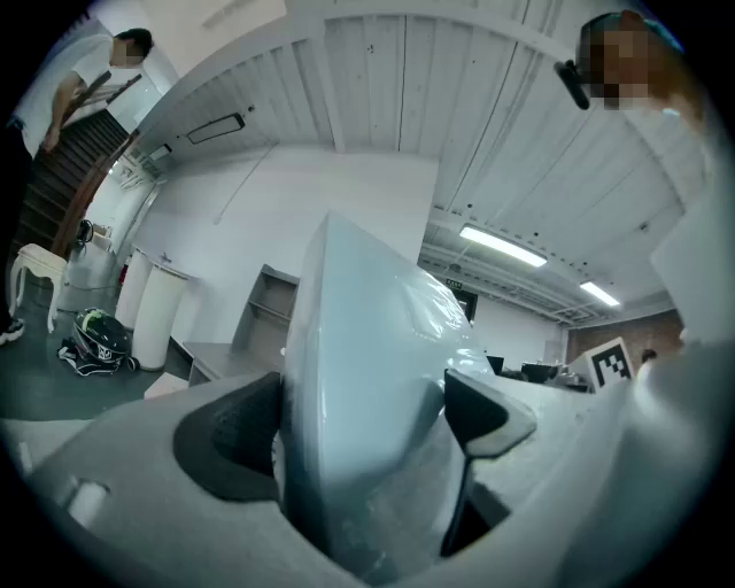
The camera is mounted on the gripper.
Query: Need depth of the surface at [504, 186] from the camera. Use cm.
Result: 141.7
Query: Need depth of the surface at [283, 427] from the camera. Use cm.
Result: 7.1
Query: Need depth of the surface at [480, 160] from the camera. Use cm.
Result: 128.4
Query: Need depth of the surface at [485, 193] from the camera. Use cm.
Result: 160.6
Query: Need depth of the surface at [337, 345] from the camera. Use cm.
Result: 7.9
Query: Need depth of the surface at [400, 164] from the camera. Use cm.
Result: 143.2
